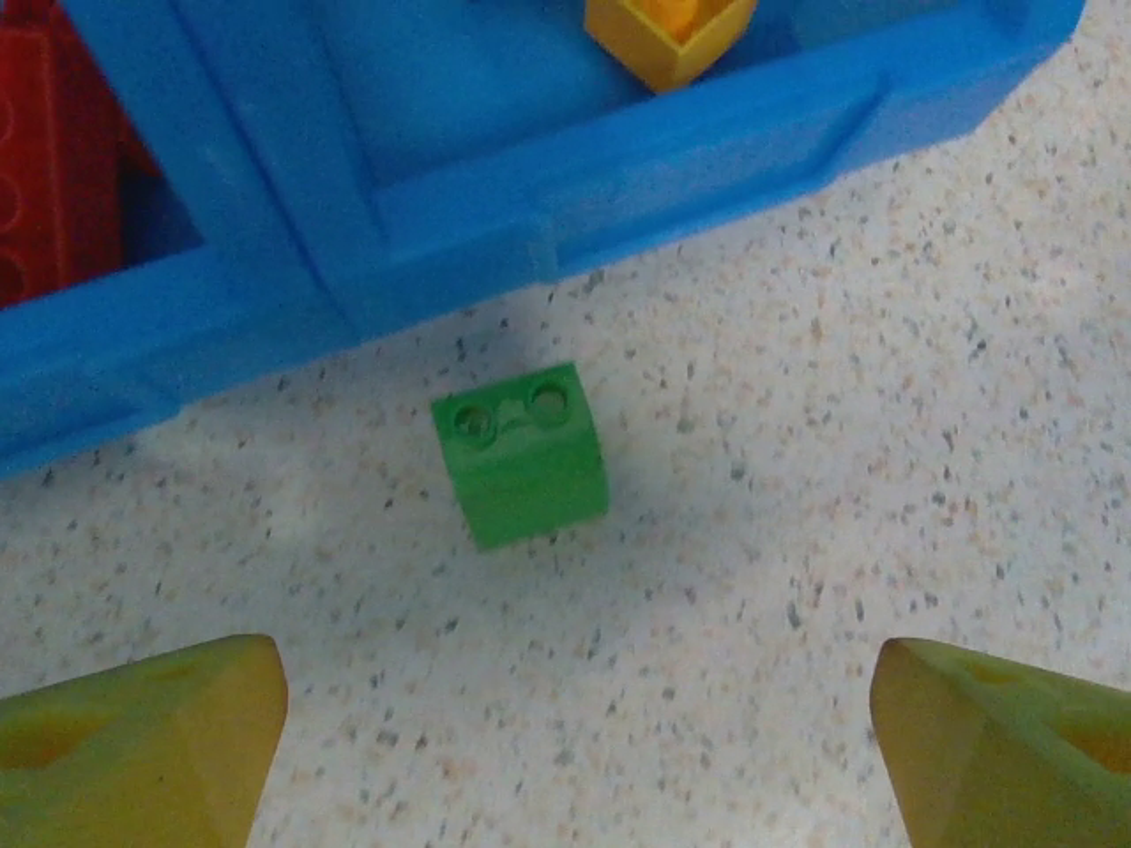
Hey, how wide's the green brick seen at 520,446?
Side to side, the width of the green brick seen at 520,446 is about 30 millimetres.
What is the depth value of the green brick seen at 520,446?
Relative to the camera, the green brick seen at 520,446 sits at a depth of 139 millimetres.
